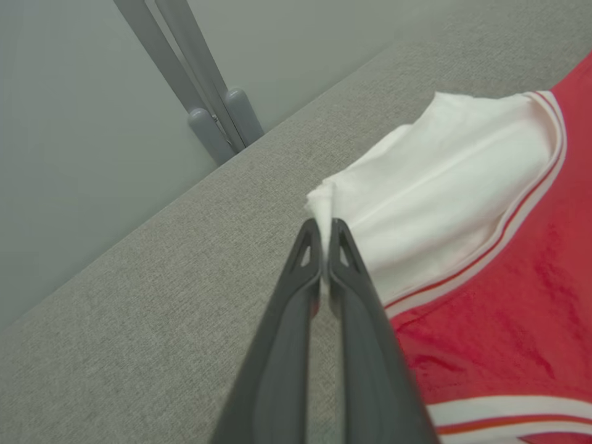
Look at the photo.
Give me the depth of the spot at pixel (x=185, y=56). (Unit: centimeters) 44.0 centimeters
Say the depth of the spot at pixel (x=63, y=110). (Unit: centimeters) 39.4 centimeters
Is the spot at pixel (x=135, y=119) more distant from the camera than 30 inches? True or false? false
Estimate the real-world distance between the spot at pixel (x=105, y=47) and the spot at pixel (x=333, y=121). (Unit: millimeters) 322 millimeters
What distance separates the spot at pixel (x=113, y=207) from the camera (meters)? 0.525 meters
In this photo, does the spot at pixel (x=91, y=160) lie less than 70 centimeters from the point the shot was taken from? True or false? true
